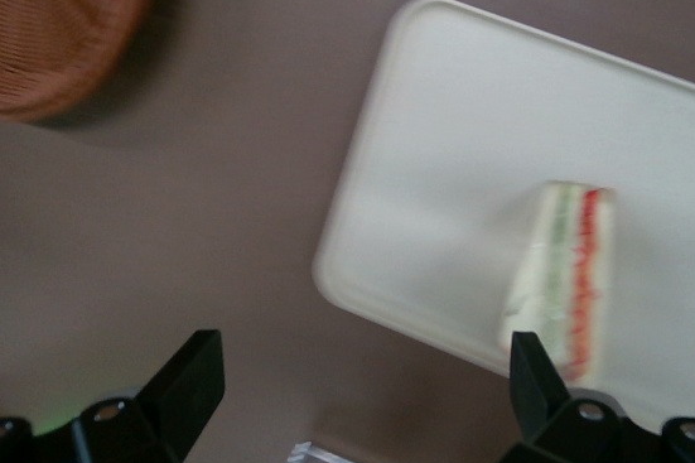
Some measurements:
Question: left or right for the tray at x=467, y=124
Answer: right

Question: Is the tray at x=467, y=124 higher or lower than the gripper's aim point in the wrist camera, and by what distance (inches)?
Answer: up by 2.3

Question: How far does the arm still need to advance before the fingertips are even with the tray at x=467, y=124 (inches)?
Answer: 8.9

